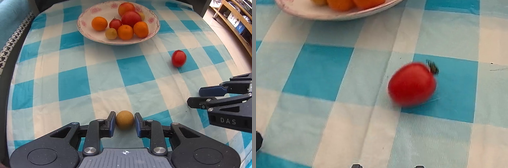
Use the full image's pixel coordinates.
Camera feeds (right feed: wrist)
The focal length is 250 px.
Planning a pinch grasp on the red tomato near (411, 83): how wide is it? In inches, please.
1.4 inches.
